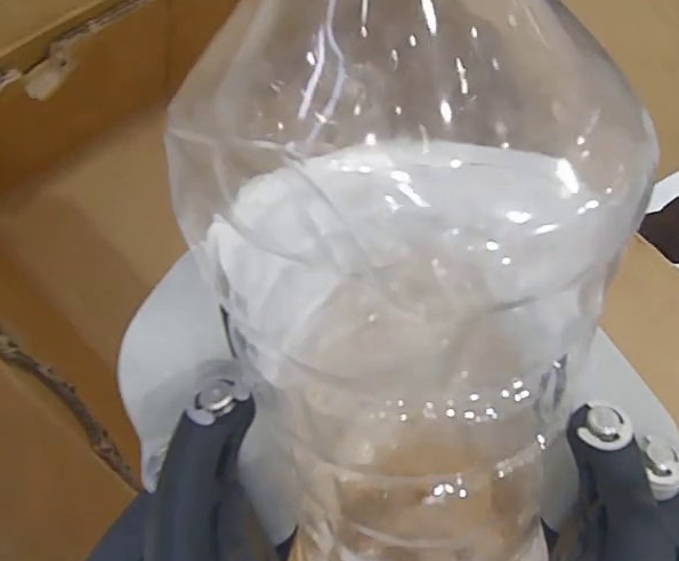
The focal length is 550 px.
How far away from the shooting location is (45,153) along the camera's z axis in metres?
0.340

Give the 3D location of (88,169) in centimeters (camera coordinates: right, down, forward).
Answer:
(-16.4, -7.3, 37.7)

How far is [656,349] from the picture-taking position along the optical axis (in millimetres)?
282

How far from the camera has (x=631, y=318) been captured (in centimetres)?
29.3

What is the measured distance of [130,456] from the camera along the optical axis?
0.259 metres

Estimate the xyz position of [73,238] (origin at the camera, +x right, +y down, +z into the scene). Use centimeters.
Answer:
(-17.2, -2.7, 37.6)

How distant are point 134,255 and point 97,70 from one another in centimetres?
14.0

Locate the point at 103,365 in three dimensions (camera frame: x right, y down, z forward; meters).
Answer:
(-0.152, 0.055, 0.370)

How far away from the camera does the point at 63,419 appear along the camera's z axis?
238 mm

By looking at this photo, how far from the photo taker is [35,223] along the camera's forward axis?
36.9 centimetres

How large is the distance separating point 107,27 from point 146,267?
179 millimetres

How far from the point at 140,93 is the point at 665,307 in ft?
1.130

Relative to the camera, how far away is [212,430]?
93mm

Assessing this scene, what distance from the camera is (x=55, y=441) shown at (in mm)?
226

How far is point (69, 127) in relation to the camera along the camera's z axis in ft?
1.057
